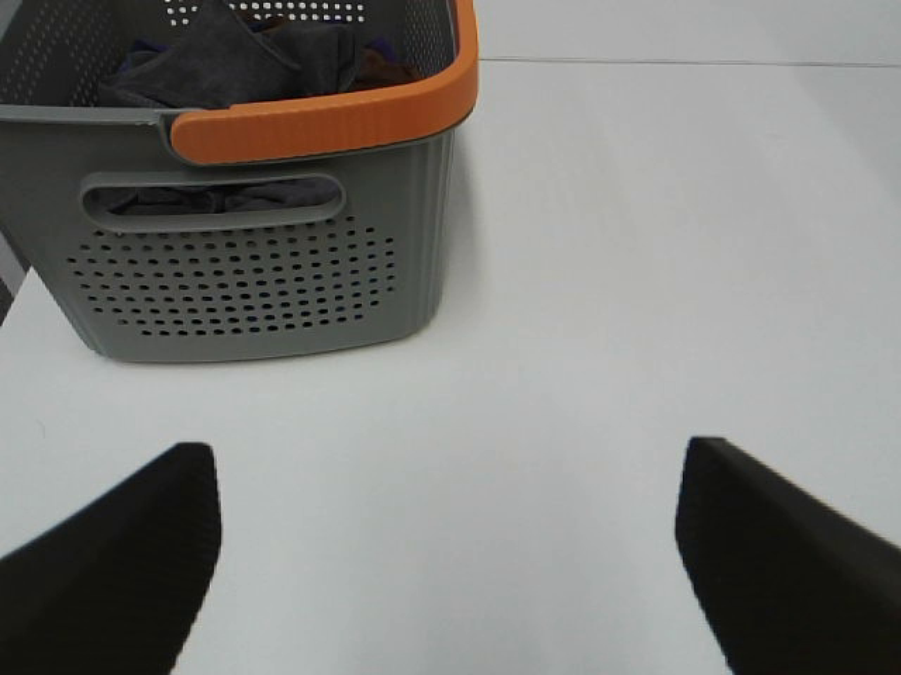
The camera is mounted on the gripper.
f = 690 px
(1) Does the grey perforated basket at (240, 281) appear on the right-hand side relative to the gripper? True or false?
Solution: false
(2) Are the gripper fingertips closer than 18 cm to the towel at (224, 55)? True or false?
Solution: false
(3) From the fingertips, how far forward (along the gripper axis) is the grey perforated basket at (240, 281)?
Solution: The gripper's remaining advance to be level with the grey perforated basket at (240, 281) is 26.5 cm.
